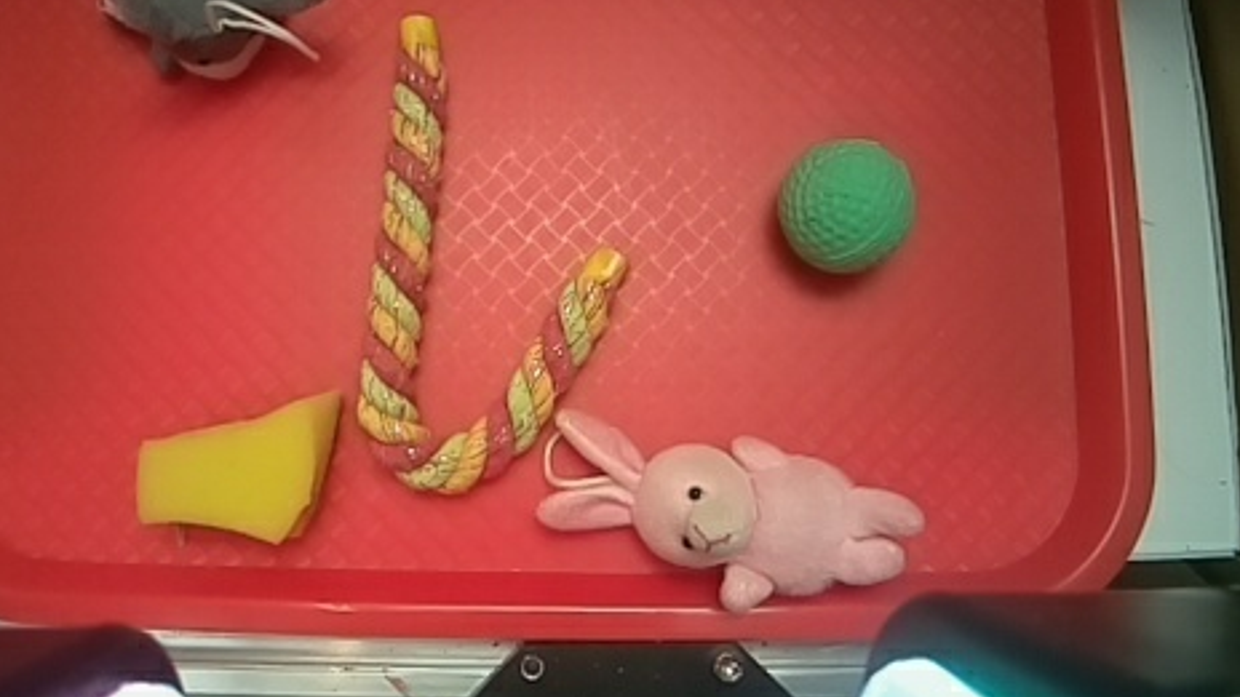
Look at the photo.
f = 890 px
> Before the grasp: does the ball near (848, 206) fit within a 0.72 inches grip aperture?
No
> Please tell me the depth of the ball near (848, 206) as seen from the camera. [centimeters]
Approx. 26.5 centimeters
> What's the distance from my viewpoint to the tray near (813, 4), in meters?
Approx. 0.303 meters
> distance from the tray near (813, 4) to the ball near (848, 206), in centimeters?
Approx. 8.7 centimeters
